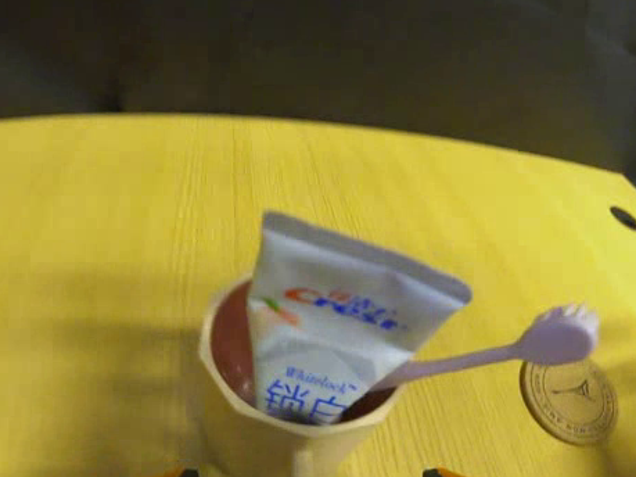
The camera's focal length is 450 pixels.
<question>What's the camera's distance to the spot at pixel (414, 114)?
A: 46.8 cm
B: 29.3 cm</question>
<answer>A</answer>
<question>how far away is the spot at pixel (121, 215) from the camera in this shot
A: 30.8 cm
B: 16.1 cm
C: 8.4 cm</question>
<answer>A</answer>
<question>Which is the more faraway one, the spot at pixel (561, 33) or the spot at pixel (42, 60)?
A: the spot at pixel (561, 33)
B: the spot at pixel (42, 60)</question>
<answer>A</answer>
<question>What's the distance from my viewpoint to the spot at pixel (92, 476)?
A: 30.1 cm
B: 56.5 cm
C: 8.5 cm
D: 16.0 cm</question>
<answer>D</answer>
